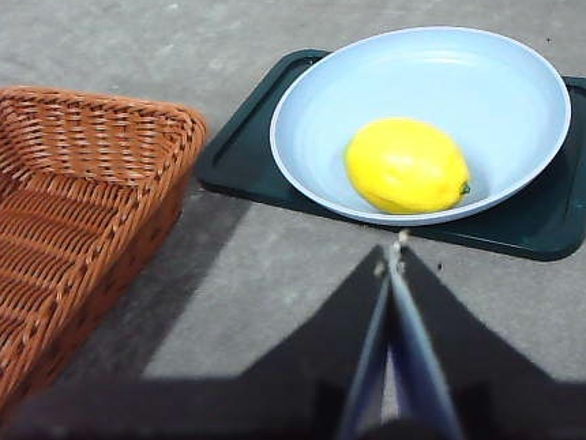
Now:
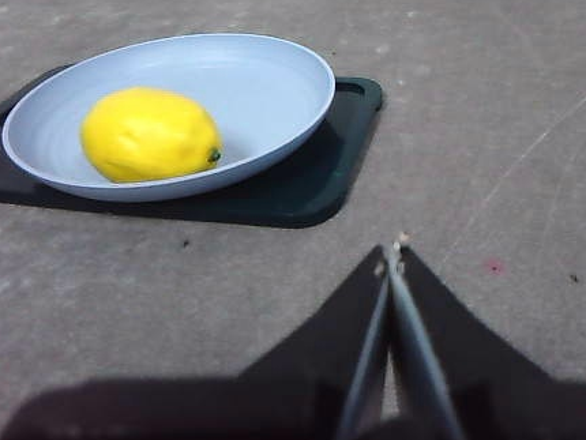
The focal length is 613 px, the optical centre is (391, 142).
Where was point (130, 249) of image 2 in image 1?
hidden
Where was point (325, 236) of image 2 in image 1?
[572, 274]
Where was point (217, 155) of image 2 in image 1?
[468, 189]
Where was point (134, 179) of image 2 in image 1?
[396, 210]
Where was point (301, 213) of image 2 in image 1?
[547, 248]
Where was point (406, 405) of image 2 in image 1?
on the gripper
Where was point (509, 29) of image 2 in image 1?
out of view
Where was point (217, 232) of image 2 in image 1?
[466, 257]
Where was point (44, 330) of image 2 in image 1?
hidden
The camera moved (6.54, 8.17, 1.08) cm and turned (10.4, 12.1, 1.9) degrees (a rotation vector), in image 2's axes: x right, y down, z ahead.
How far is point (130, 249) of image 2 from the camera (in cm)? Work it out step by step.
In image 1: hidden, so can't triangulate
Depth ≈ 31.8 cm
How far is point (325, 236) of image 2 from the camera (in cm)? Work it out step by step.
In image 1: (572, 274)
Lens distortion: small
Corrected for the turn = (572, 274) rotated by (-10.4, -12.1, -1.9) degrees = (450, 385)
Shift in y = 385 - 236 = 149 px
Pixels from centre = 385 - 142 = 243 px
Depth = (focal length · move down - pixels from centre · move ahead) / shift = (613 · 8.17 - 243 · 1.08) / 149 = (5008.21 - 262.44) / 149 = 4745.77 / 149 = 31.9 cm
